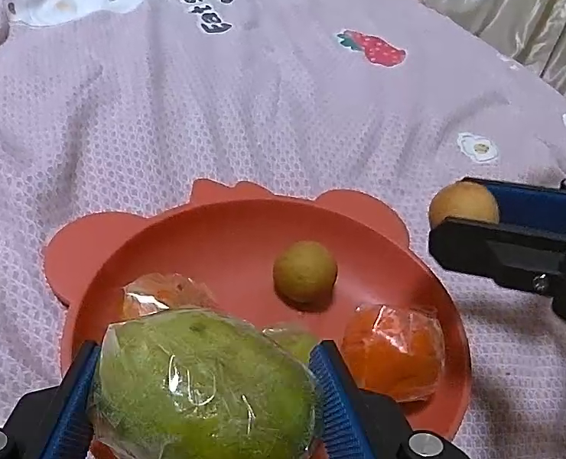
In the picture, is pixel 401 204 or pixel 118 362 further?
pixel 401 204

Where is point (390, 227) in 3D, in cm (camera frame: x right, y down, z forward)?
(5.0, -0.1, 21.7)

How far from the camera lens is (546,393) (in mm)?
193

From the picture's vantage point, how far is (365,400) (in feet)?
0.31

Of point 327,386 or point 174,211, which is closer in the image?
point 327,386

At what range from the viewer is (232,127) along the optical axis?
251mm

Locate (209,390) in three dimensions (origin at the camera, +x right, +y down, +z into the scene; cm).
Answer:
(-1.3, 3.1, 8.6)

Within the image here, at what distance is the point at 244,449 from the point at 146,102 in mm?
202

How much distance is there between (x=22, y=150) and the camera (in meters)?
0.19

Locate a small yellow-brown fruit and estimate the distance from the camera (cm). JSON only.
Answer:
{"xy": [306, 272], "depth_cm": 19.0}

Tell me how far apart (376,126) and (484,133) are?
101 millimetres

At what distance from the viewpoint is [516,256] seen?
128 millimetres

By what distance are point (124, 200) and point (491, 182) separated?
15.2cm

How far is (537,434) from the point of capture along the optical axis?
0.587ft

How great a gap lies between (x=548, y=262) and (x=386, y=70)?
0.27 m

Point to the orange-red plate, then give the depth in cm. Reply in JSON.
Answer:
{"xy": [252, 241], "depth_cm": 20.1}

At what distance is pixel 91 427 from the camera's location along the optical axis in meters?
0.09

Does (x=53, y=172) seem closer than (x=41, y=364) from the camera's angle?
No

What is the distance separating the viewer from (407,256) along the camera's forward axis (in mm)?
208
